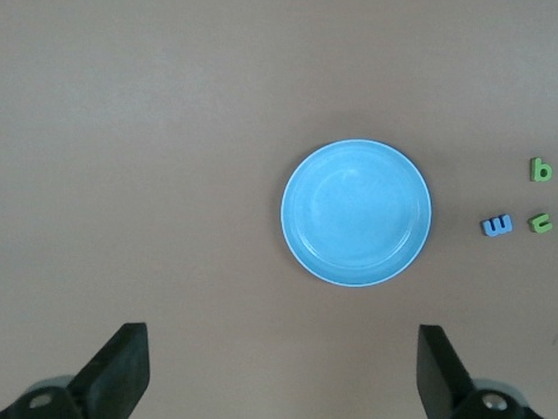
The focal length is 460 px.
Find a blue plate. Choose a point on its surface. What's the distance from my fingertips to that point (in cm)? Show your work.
Where the fingertips would meet: pixel (282, 351), depth ≈ 16.4 cm
Blue plate: pixel (355, 211), depth ≈ 62.9 cm
Forward = object depth − fingertip depth = 62.9 − 16.4 = 46.5 cm
Right of the fingertips ≈ 7.1 cm
Down from the fingertips ≈ -1.7 cm
Distance = √(forward² + right² + down²) = √(46.5² + 7.1² + (-1.7)²) = 47.1 cm
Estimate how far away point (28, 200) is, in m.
0.627
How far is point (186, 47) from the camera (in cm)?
60.3
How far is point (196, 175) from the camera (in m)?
0.626
